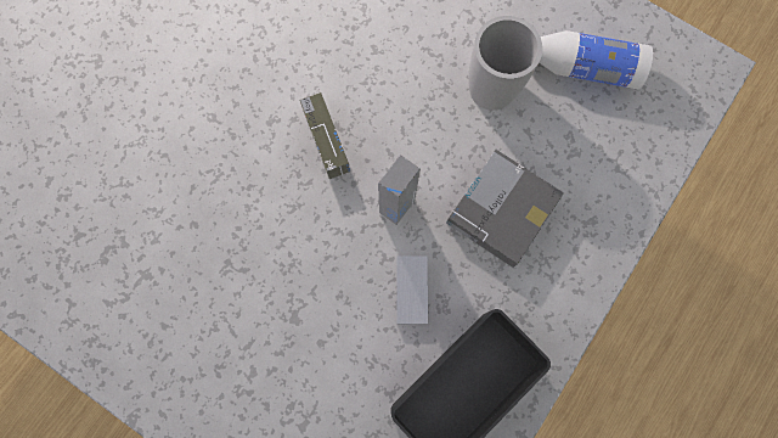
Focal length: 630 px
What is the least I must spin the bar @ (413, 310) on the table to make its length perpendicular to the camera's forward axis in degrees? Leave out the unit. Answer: 90
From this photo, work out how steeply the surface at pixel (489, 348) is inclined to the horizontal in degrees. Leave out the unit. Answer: 0
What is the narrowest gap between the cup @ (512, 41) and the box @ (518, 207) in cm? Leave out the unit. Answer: 5.2
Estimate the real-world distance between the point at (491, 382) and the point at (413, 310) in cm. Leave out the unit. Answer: 11.2
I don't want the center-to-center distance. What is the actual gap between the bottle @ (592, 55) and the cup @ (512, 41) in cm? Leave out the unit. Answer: 1.1
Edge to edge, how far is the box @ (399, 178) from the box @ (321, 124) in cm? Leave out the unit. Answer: 5.6
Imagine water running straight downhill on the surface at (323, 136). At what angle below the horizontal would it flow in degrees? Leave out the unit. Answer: 0
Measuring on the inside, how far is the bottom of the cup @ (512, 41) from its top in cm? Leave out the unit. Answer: 10.1
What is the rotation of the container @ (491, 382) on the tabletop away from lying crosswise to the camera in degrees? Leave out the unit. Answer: 44
